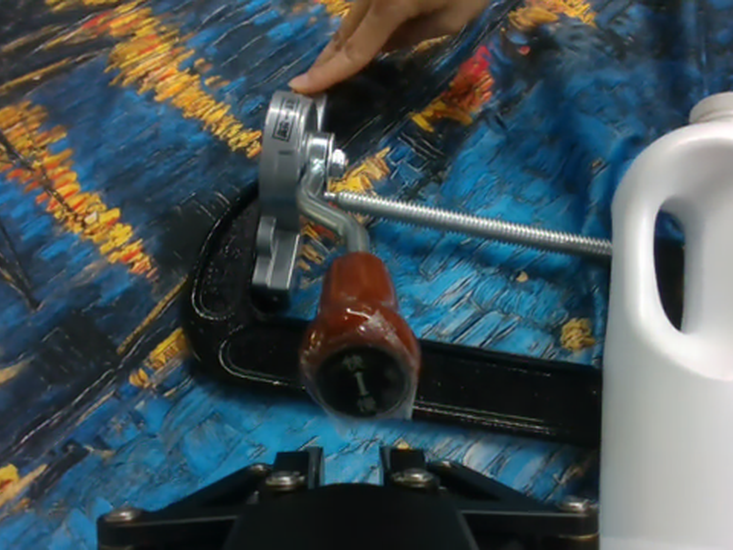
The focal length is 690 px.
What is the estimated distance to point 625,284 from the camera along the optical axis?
1.178ft

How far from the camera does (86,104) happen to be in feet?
1.559

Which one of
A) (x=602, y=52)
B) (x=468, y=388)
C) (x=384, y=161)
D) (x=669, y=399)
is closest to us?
(x=669, y=399)

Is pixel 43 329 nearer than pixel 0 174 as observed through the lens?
Yes

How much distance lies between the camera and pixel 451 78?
50.8 cm

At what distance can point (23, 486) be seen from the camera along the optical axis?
36.6 centimetres

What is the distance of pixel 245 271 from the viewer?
0.418 m

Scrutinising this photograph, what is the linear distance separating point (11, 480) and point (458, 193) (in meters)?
0.315

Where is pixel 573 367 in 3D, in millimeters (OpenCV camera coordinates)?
(119, 53, 399)

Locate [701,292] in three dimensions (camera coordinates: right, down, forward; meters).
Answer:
(0.173, 0.009, 0.358)

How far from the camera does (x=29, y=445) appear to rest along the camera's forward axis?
0.376 meters

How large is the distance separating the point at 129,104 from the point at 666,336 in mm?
371

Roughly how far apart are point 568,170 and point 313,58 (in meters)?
0.202

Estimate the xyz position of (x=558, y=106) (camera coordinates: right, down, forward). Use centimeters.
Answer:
(13.8, -12.2, 49.9)

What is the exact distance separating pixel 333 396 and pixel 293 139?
0.599ft

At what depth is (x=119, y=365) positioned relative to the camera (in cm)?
39.8

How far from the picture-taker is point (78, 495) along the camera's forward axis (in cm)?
36.6

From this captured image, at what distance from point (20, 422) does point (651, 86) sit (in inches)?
18.62

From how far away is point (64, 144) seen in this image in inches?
18.13

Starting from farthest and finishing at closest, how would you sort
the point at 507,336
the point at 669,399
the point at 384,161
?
the point at 384,161, the point at 507,336, the point at 669,399

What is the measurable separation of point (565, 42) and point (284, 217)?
28.2 centimetres

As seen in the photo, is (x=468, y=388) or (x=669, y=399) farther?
(x=468, y=388)

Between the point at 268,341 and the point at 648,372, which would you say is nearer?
the point at 648,372
